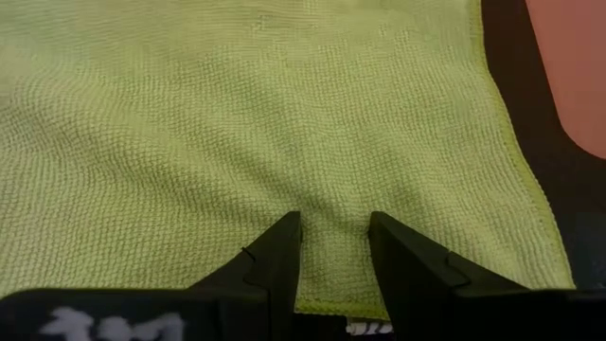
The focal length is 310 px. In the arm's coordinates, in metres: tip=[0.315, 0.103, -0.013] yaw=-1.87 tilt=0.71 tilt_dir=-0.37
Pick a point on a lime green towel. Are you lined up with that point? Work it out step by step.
Lime green towel: at (204, 115)
Where the gripper would land if lowered straight down: (333, 224)
Offset right in the image: about -0.048 m
Offset up in the image: about 0.042 m
Image right, in the arm's axes = (cos(yaw), sin(yaw)) = (cos(-1.87), sin(-1.87)) = (-0.295, -0.956)
Image up, in the arm's axes = (-sin(yaw), cos(yaw)) = (0.956, -0.295)
Move = offset right * image right + offset up * image up = -0.048 * (-0.295, -0.956) + 0.042 * (0.956, -0.295) = (0.054, 0.033) m
New position = tip + move = (0.315, 0.103) + (0.054, 0.033) = (0.369, 0.136) m
Distance to move = sqrt(0.054^2 + 0.033^2) = 0.063 m
Lined up (within 0.02 m)? 0.063 >= 0.02, so no
